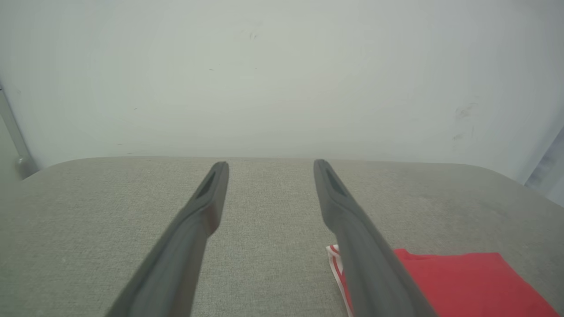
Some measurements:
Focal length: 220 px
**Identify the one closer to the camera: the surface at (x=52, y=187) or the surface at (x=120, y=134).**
the surface at (x=52, y=187)

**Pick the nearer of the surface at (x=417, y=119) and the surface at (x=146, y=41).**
the surface at (x=146, y=41)

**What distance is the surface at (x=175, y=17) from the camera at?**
about 20.2 inches

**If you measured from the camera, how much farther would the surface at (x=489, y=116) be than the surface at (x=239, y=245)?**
about 19.3 inches

